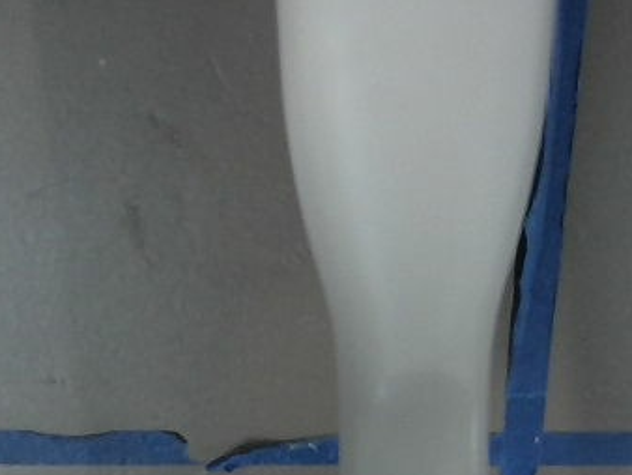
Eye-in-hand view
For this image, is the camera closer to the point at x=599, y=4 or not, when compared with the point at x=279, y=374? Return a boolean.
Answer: true
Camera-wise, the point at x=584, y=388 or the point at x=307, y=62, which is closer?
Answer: The point at x=307, y=62 sits closer.
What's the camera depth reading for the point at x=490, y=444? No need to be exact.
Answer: 215 mm.
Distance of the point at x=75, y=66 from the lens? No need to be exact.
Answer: It's about 186 mm away.
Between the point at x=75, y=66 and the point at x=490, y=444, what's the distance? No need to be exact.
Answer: roughly 133 mm
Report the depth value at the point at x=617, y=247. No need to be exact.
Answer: Maybe 197 mm.
